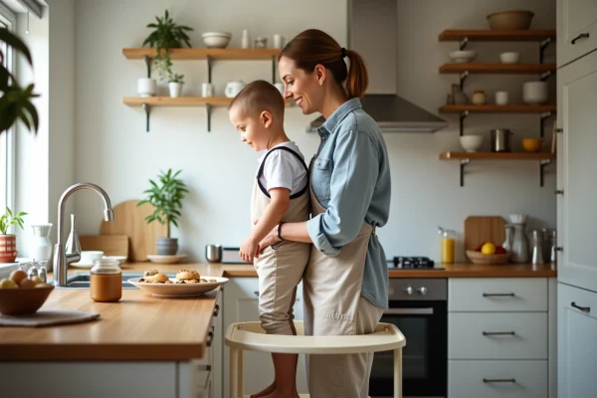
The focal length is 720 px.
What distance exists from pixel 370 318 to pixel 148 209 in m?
2.43

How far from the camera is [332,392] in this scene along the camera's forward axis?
6.22 ft

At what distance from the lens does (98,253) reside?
3531 mm

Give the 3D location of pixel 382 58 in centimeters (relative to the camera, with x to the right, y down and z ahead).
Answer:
(47, -79, 405)

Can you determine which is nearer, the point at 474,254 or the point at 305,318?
the point at 305,318

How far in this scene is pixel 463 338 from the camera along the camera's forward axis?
363cm

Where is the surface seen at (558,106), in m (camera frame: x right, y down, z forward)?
(1.31, -0.46, 3.63)

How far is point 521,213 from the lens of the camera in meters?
4.23

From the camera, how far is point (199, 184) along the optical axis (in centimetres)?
417

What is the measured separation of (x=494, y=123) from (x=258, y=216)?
97.3 inches

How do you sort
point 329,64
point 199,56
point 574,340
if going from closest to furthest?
point 329,64 < point 574,340 < point 199,56

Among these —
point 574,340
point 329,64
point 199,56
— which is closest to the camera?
point 329,64

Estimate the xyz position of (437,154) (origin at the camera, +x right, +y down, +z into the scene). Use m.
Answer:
(0.81, -0.26, 4.21)

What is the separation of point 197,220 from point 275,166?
85.1 inches

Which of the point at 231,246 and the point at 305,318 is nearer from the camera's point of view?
the point at 305,318

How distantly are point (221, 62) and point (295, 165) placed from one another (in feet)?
7.30

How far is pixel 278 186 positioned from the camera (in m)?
2.04

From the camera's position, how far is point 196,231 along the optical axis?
164 inches

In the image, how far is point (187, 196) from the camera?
4.16 m

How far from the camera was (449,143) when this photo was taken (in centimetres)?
421

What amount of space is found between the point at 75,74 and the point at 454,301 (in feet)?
8.05

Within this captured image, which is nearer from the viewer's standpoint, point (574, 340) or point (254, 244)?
point (254, 244)

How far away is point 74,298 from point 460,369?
7.05 ft
